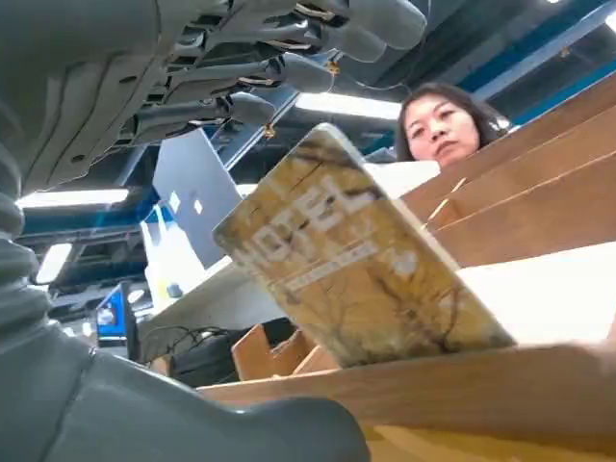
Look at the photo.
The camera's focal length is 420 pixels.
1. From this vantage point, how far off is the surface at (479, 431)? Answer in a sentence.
From where the picture was taken, the surface at (479, 431) is about 0.078 m away.
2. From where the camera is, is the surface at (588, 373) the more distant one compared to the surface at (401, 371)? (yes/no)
No
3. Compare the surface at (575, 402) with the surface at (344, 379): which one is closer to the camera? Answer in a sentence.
Of the surface at (575, 402) and the surface at (344, 379), the one in front from the camera's view is the surface at (575, 402).
